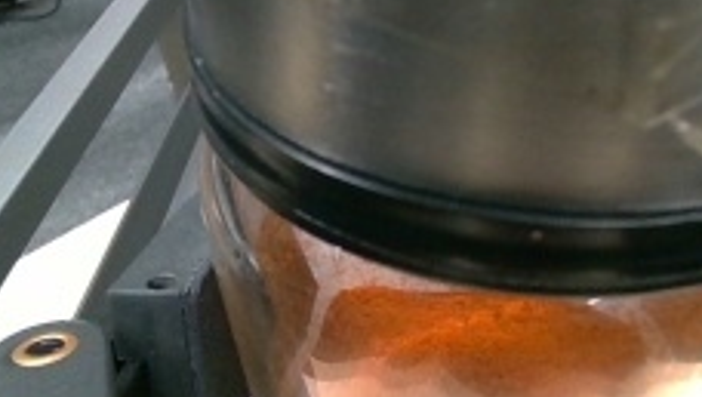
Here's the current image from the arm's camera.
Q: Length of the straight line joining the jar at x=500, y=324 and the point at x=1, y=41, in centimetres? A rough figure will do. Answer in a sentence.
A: The distance separating the jar at x=500, y=324 and the point at x=1, y=41 is roughly 202 centimetres.
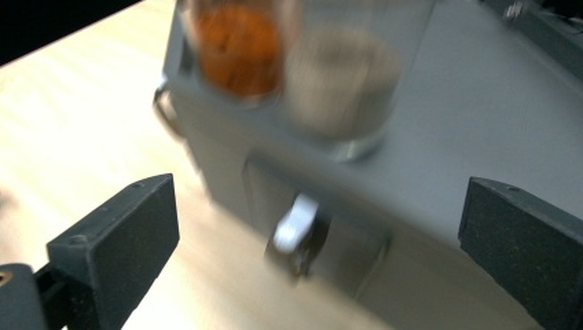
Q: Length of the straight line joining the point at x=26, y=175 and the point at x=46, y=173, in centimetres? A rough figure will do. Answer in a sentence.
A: The distance separating the point at x=26, y=175 and the point at x=46, y=173 is roughly 2 centimetres.
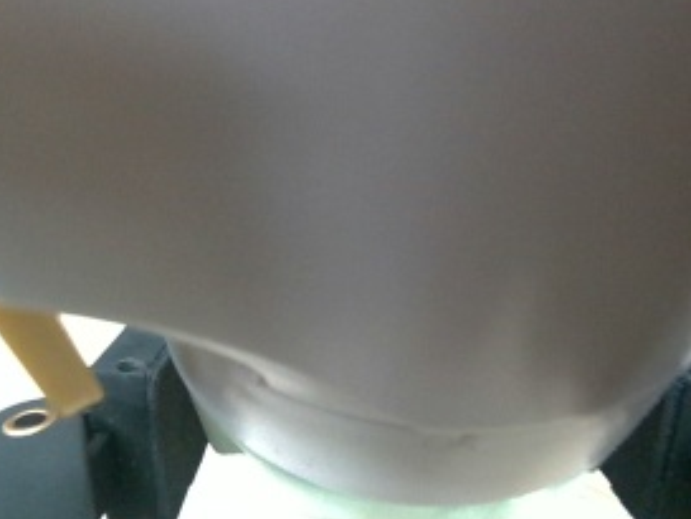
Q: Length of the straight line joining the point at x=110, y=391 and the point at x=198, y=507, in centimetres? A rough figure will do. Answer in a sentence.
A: The distance separating the point at x=110, y=391 and the point at x=198, y=507 is roughly 14 centimetres.
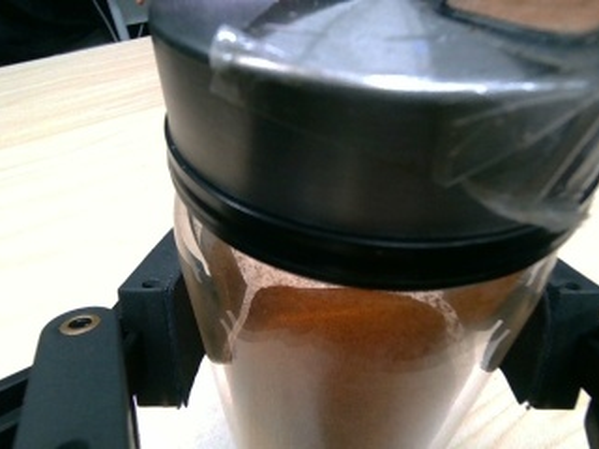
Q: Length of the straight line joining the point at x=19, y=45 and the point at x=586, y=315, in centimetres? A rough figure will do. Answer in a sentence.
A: The distance separating the point at x=19, y=45 and the point at x=586, y=315 is roughly 206 centimetres.
